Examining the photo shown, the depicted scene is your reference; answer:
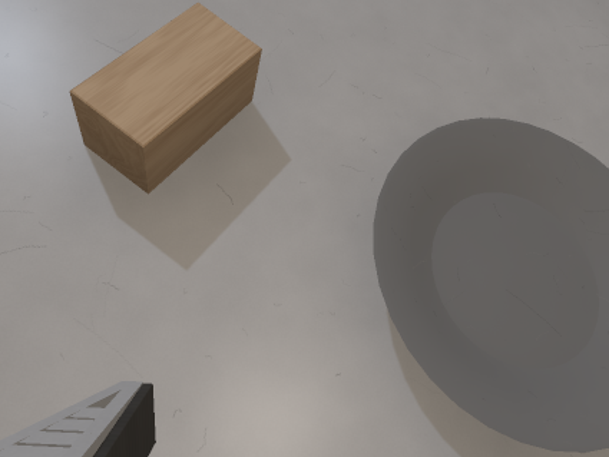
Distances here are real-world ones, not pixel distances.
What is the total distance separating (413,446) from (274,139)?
0.526 feet

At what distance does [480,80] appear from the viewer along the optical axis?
330 mm

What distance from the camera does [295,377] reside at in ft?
0.76

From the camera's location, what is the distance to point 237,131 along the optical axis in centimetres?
27.7

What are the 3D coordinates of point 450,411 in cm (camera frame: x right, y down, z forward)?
(6.5, 8.1, 23.9)

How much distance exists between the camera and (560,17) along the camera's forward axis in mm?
375

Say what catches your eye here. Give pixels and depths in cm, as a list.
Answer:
- plate (530, 284): 27.0 cm
- block (166, 96): 22.8 cm

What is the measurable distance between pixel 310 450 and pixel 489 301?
111 millimetres

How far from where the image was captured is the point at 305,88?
0.30 metres

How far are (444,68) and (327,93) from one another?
3.32 inches

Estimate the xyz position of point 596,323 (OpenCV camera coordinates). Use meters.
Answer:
(0.150, 0.049, 0.268)

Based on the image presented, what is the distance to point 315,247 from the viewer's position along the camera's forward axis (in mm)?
259

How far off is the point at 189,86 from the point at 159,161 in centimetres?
3.5

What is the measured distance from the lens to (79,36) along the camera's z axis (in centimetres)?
28.1

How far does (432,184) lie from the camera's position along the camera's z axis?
0.898 ft
